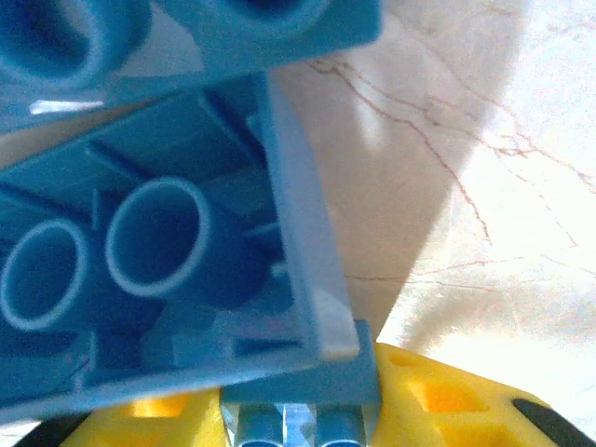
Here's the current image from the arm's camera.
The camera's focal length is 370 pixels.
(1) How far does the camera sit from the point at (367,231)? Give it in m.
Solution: around 0.066 meters
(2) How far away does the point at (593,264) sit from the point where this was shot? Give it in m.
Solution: around 0.071 meters
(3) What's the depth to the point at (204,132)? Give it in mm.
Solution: around 46 millimeters
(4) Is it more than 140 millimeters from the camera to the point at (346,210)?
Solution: no
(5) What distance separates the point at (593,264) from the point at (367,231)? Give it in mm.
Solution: around 47 millimeters
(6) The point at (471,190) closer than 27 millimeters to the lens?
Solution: no
